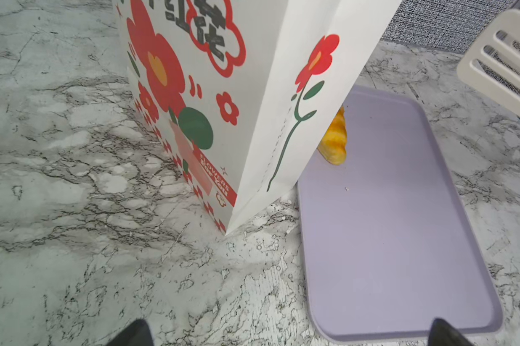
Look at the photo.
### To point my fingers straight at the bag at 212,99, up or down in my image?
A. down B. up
B

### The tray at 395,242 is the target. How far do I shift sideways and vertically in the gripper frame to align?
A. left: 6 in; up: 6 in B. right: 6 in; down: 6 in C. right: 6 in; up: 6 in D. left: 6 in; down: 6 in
B

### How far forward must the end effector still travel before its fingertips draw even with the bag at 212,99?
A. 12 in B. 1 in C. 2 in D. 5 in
D

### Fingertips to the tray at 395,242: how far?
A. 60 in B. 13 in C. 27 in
B

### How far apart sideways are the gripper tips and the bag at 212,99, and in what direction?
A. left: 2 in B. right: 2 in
A

